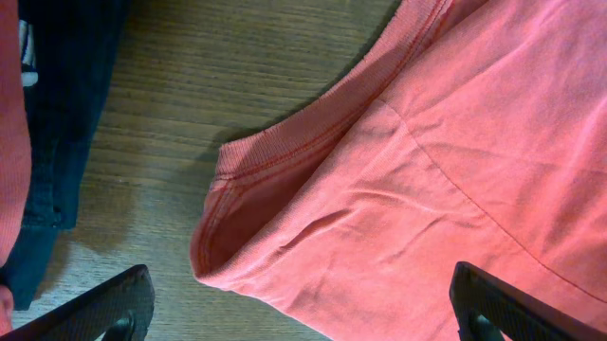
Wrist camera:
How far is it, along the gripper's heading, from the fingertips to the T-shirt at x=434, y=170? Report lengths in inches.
3.1 in.
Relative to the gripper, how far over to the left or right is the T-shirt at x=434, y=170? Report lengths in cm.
7.1 cm to the right.
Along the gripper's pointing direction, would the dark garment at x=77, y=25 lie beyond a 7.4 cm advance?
Nope.
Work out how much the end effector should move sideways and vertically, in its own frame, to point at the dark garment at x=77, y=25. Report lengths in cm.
8.2 cm to the left and 7.1 cm up.
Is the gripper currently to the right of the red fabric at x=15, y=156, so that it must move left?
Yep.
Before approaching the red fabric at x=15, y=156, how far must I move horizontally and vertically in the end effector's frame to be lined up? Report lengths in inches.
3.7 in to the left and 1.3 in up.
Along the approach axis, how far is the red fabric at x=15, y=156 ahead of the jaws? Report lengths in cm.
2.2 cm.
